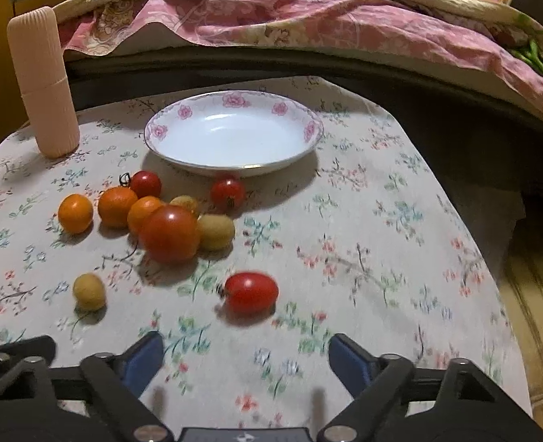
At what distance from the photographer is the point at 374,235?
0.261 metres

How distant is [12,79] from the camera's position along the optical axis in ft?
2.099

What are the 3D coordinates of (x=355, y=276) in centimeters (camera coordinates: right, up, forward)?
(6.2, -3.9, 23.0)

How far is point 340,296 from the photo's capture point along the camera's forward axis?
217 millimetres

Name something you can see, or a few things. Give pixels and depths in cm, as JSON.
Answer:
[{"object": "large red tomato", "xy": [169, 234], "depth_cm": 20.9}, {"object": "pink quilt", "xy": [285, 9], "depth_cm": 36.9}, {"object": "tall pink ribbed cylinder", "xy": [45, 83], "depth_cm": 27.0}]

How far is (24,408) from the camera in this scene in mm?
45

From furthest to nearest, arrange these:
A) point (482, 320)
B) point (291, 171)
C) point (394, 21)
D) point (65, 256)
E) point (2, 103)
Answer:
point (2, 103), point (394, 21), point (291, 171), point (65, 256), point (482, 320)

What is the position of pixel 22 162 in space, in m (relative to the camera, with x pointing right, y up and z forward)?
(-0.314, 0.087, 0.320)

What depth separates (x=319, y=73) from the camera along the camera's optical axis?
42.4 centimetres

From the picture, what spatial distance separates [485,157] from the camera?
1.640ft

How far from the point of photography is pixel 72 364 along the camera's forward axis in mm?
163

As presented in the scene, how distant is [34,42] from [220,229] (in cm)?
28.9

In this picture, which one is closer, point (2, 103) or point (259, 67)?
point (259, 67)

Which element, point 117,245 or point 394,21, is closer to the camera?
point 117,245

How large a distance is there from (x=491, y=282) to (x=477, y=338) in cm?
5.6

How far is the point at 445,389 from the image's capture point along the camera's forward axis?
0.065 meters

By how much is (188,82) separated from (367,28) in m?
0.260

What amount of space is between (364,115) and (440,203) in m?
0.183
